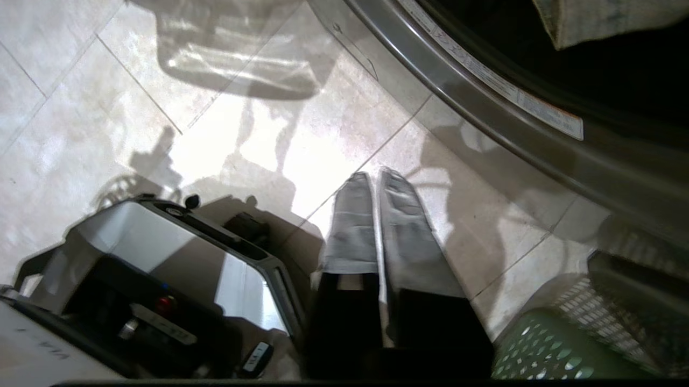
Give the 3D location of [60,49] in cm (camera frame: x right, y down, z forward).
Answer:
(-70.2, -35.9, 83.3)

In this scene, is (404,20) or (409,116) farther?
(409,116)

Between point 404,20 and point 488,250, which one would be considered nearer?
point 404,20

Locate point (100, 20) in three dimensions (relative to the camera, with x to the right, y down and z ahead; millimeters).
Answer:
(-584, -416, 809)

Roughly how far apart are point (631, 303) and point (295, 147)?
2.115 feet

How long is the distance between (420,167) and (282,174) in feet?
0.942

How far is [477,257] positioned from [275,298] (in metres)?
0.399

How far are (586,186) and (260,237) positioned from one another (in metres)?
0.555

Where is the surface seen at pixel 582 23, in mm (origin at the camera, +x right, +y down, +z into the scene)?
(176, -130, 257)

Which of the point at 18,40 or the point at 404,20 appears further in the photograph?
the point at 18,40

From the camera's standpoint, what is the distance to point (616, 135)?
270 millimetres

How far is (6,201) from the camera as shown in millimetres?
886

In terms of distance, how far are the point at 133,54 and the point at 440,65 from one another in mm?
752

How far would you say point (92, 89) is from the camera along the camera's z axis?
0.819 meters

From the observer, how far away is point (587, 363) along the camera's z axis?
1.313 feet

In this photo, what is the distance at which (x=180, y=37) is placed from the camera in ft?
2.540

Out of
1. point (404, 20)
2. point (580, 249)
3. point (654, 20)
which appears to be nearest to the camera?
point (654, 20)

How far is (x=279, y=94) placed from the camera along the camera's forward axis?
734 millimetres

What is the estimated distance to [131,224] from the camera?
0.505 m

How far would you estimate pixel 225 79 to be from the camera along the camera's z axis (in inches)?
29.77

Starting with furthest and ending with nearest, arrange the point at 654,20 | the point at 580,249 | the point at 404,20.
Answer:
the point at 580,249, the point at 404,20, the point at 654,20

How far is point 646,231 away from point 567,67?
0.155m

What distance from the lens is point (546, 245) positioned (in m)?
0.642
